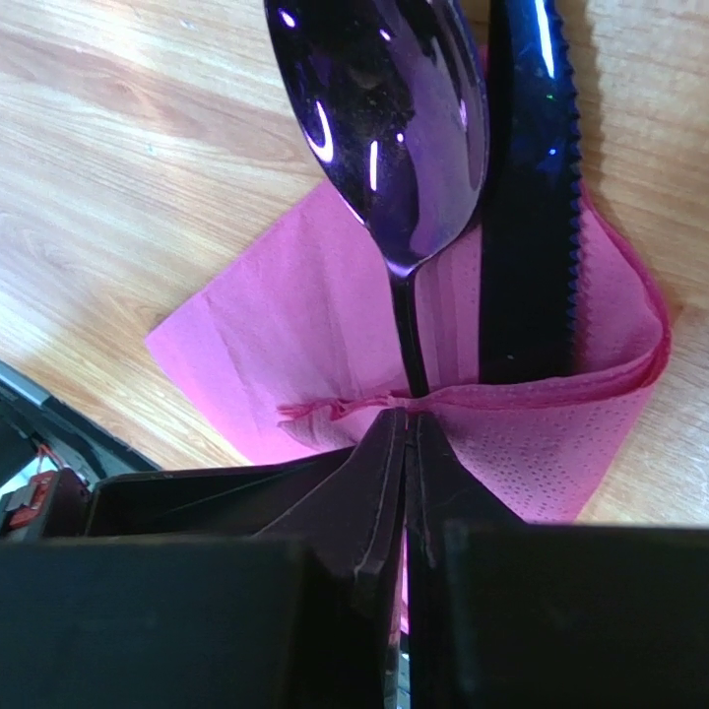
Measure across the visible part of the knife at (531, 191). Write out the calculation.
Actual span ≈ 1.6 cm
Endpoints: (484, 191), (581, 193)
Span in pixels = √((581 - 484)² + (193 - 191)²) = 97 px
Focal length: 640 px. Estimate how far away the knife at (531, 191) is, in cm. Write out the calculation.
Distance from the camera = focal length × actual span / span in pixels = 640 × 1.6 / 97 = 10.6 cm
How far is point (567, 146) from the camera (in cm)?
9.0
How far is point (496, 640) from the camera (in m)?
0.031
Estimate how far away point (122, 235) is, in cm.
20.1
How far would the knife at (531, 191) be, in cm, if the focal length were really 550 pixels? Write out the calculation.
Distance from the camera = focal length × actual span / span in pixels = 550 × 1.6 / 97 = 9.1 cm
